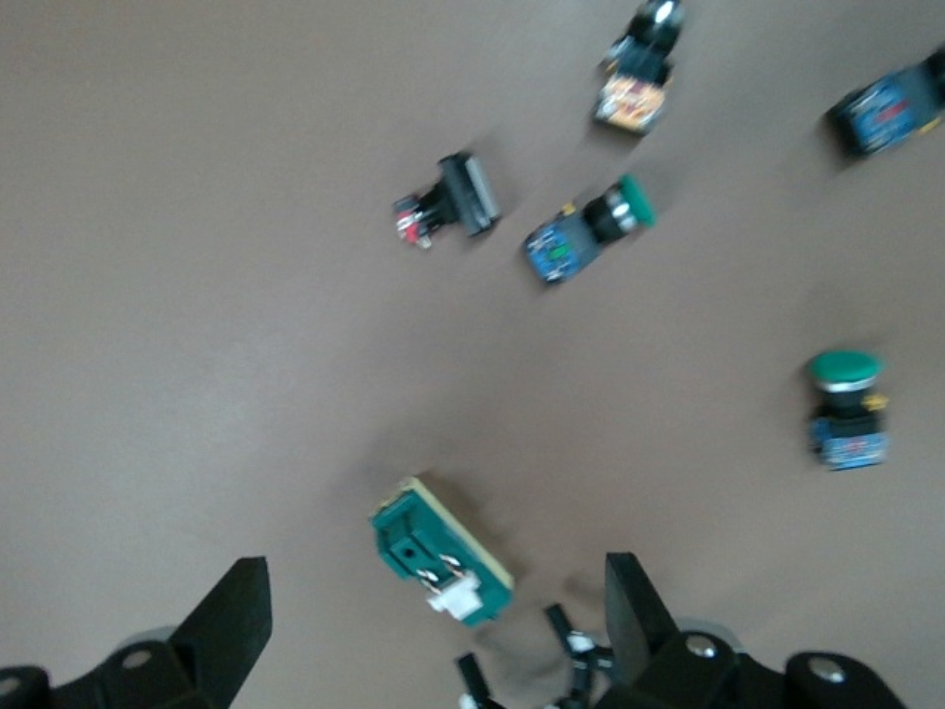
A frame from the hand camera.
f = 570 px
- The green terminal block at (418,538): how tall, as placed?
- 4.7 centimetres
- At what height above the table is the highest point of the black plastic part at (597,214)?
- 2.6 centimetres
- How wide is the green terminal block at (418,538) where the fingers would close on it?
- 5.2 centimetres
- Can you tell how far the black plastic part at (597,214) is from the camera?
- 35.2 centimetres
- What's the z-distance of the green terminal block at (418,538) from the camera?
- 40.5 centimetres
